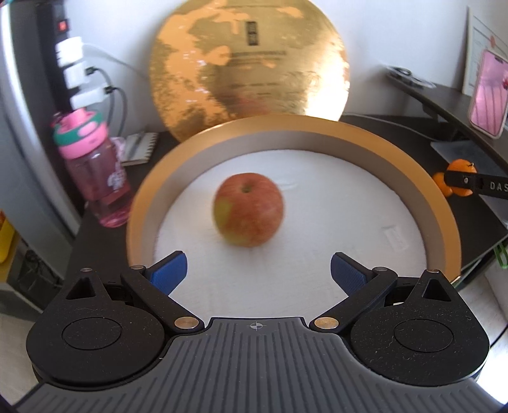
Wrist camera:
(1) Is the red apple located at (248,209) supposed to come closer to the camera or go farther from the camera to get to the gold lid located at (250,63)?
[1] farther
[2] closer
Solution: 1
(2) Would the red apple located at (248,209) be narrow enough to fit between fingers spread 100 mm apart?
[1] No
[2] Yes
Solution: 2
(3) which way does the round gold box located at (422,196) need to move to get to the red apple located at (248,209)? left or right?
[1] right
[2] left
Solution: 2
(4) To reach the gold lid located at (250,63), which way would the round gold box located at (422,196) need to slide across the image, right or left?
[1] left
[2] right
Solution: 1
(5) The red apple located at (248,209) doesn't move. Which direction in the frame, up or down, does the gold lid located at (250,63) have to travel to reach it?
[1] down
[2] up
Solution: 1
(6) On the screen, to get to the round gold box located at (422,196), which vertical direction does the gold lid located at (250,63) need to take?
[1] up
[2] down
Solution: 2
